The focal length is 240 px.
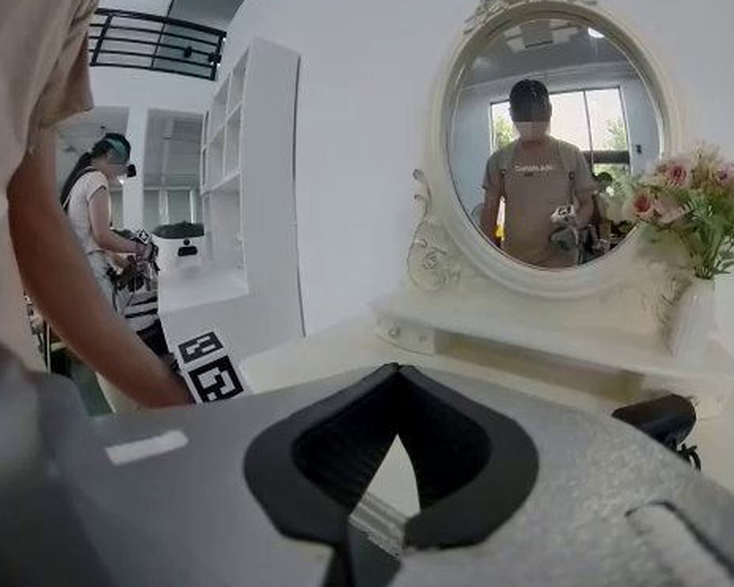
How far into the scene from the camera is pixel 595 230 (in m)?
0.316

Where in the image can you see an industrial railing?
(154, 45)

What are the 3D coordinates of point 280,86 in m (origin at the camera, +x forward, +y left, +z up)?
(0.800, 0.412, 0.883)

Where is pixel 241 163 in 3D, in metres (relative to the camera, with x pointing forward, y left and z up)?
(0.811, 0.508, 0.486)

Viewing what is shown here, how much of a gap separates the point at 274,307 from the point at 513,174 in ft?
3.347

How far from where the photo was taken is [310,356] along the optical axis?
1.754 feet

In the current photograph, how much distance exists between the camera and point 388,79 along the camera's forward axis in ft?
1.699

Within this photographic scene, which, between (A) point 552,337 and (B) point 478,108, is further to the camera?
(B) point 478,108

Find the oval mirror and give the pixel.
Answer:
[557,140]

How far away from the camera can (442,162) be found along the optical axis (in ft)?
1.520

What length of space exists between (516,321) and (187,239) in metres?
2.257

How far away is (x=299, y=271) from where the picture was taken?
1.097 meters

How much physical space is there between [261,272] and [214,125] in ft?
3.459

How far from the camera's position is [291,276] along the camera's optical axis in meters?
1.087

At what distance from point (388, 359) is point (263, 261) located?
28.51 inches

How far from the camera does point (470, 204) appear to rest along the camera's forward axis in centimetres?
46.5

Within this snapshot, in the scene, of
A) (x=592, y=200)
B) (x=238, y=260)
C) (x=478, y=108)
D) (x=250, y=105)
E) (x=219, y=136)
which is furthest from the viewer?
(x=238, y=260)

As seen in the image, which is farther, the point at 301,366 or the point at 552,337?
the point at 301,366

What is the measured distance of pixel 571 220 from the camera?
1.124 feet
